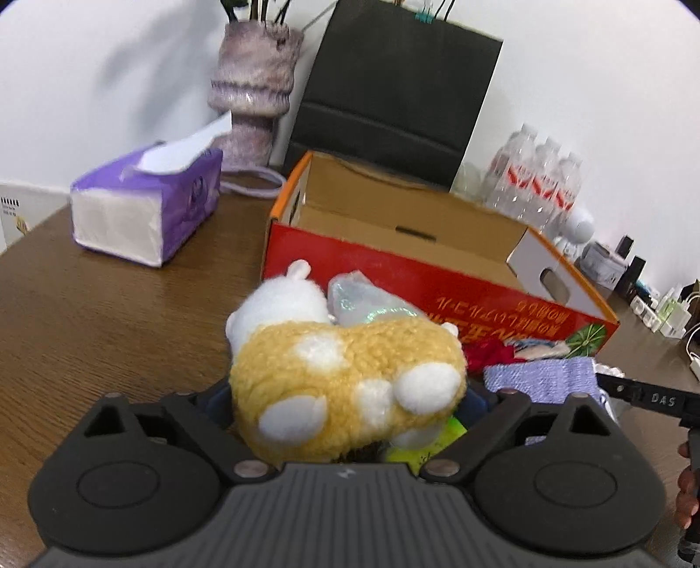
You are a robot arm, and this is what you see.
<question>What's the distance from my viewpoint to the spot at pixel (497, 503)? Answer in cm.</question>
<answer>4.5 cm</answer>
<question>What's the range from the camera to the spot at pixel (257, 110)? Answer in cm.</question>
<answer>41.0 cm</answer>
<question>Depth-wise, the spot at pixel (370, 281) or the spot at pixel (306, 385): which comes first?</question>
<answer>the spot at pixel (306, 385)</answer>
<question>I'd like the distance from the camera to the spot at pixel (237, 241). Answer in cm.</question>
<answer>30.0 cm</answer>
<question>Report the depth value at the spot at pixel (372, 57). Answer in cm.</question>
<answer>37.8 cm</answer>
<question>Estimate how far from the lens the spot at pixel (442, 119) is. Answer in cm.</question>
<answer>41.9 cm</answer>
